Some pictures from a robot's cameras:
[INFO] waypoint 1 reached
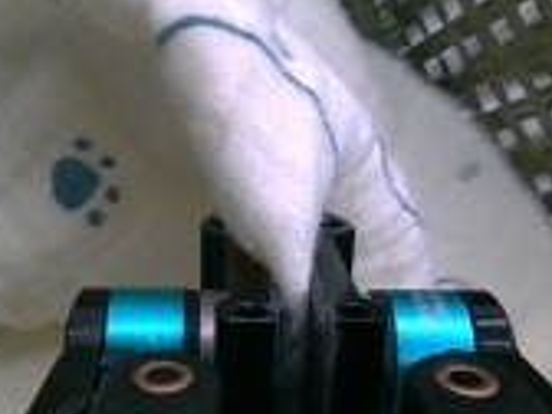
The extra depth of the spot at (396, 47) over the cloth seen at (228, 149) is 5.0 inches.
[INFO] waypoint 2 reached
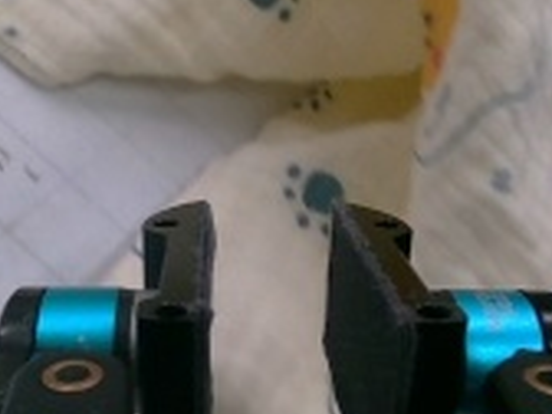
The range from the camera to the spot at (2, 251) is 5.6 inches.
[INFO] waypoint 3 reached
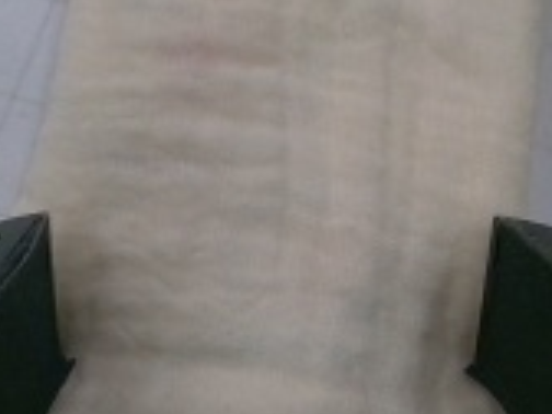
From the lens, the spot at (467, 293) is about 3.9 inches away.
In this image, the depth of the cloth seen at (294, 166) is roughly 3.9 inches.
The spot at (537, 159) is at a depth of 5.0 inches.
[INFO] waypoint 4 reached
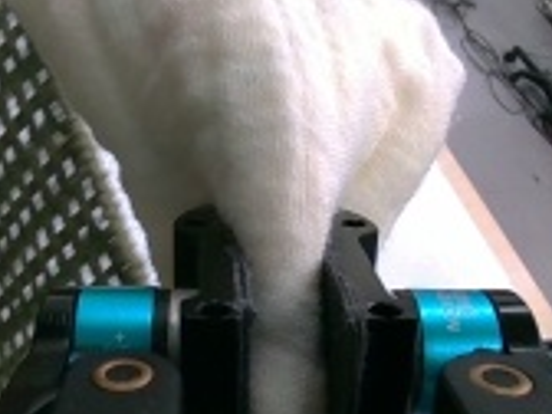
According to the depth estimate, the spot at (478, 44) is 138.3 inches from the camera.
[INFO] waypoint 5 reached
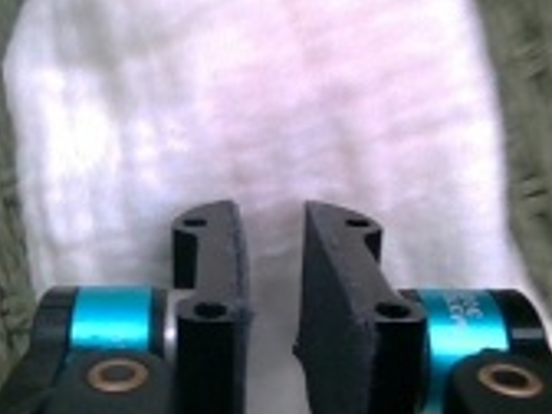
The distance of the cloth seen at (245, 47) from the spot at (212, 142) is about 0.7 inches.
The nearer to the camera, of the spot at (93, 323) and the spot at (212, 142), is the spot at (93, 323).
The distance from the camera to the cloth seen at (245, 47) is 4.9 inches.
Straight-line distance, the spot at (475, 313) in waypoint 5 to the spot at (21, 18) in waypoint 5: 3.6 inches.
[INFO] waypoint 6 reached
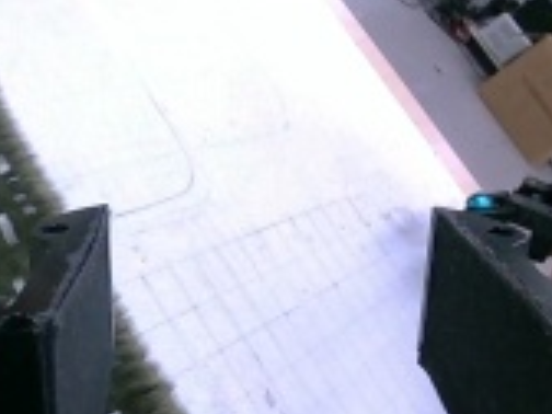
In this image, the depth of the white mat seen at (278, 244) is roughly 16.4 inches.
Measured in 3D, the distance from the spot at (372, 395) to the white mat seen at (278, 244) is 3.9 inches.
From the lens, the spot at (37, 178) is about 5.8 inches away.
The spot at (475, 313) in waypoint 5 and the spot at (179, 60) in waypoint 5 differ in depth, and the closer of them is the spot at (475, 313) in waypoint 5.
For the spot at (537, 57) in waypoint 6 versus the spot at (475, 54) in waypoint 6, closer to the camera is the spot at (537, 57) in waypoint 6.
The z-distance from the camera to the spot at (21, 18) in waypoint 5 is 4.9 inches.
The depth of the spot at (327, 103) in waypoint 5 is 4.9 inches.
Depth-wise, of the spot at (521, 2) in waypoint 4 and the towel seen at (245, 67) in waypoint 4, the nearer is the towel seen at (245, 67) in waypoint 4.
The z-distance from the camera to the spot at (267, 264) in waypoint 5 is 4.1 inches.
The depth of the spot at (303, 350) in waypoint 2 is 6.1 inches.
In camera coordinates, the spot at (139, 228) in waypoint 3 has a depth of 3.7 inches.
